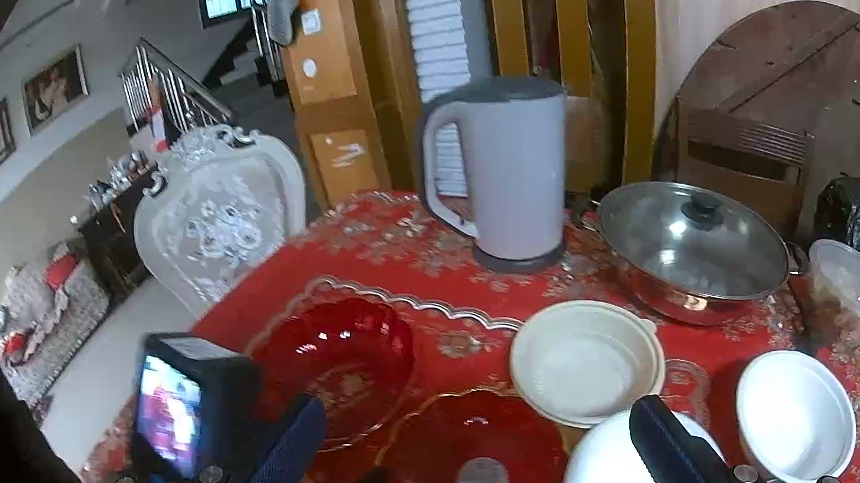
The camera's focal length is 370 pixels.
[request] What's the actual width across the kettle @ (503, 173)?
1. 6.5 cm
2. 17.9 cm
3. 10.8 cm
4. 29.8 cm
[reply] 2
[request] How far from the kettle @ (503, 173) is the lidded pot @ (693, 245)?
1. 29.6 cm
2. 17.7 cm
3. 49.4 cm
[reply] 1
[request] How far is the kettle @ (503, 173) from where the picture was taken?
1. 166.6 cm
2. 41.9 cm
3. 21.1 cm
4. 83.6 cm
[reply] 2
